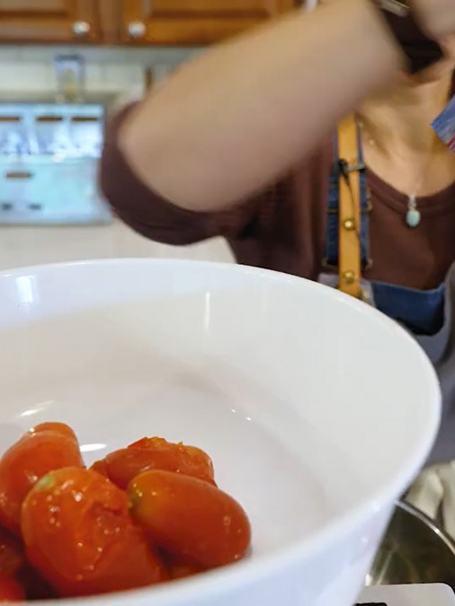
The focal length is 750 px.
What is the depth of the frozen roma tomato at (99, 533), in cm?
23.6
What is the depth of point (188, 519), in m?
0.252
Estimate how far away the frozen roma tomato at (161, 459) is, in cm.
28.8
